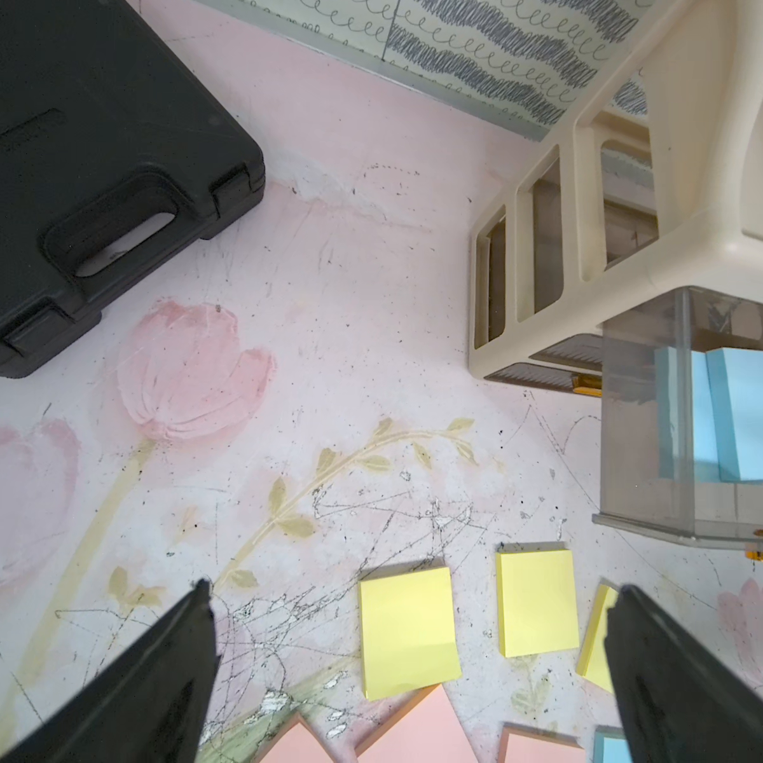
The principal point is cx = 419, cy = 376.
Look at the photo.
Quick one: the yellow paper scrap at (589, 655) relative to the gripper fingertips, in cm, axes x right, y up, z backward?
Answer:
(15.9, -19.0, -29.0)
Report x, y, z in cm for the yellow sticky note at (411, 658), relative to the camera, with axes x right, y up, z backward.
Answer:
(-0.1, -21.0, -33.5)
